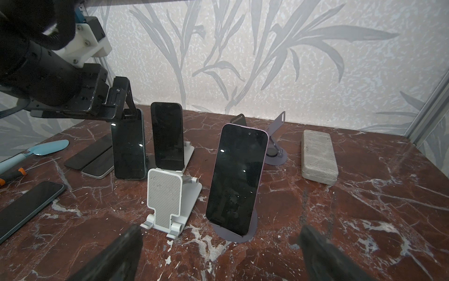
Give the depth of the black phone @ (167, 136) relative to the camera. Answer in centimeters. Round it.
The camera is 36 centimeters from the black phone @ (167, 136).

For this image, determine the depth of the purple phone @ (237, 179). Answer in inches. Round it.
It's 9 inches away.

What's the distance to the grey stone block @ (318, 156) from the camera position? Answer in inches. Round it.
Roughly 15 inches from the viewpoint.

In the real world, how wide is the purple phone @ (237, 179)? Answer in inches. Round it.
The purple phone @ (237, 179): about 3 inches.

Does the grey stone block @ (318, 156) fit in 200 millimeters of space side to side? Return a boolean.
true

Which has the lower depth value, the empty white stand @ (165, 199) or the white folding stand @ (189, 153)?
The empty white stand, by the look of it.

